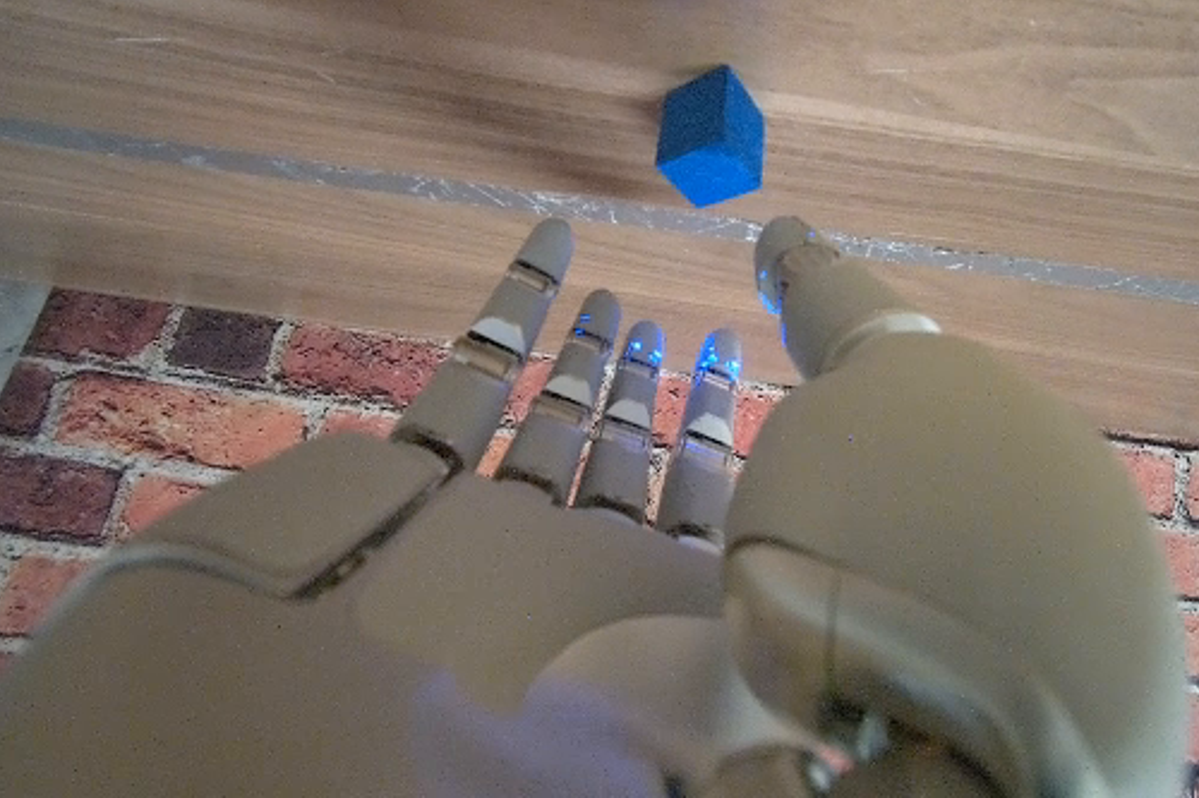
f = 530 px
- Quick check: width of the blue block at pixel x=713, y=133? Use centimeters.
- 3.8cm
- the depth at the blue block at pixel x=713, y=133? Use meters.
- 0.159m
